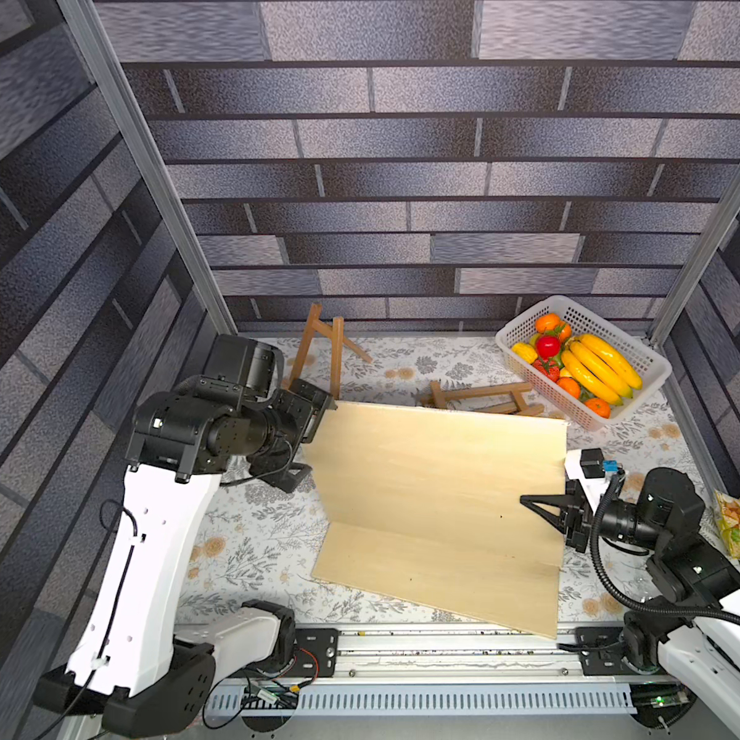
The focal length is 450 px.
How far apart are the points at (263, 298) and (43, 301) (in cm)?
56.3
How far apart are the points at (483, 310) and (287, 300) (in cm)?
52.9
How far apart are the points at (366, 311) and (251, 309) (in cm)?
30.9
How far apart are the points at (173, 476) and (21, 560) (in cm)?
45.2
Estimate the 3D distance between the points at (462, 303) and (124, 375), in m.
0.785
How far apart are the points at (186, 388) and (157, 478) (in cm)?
10.7
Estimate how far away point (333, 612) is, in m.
0.800
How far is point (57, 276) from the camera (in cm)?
67.4
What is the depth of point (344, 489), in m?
0.945
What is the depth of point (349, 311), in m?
1.223
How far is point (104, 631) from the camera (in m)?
0.363
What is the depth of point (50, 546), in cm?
66.8
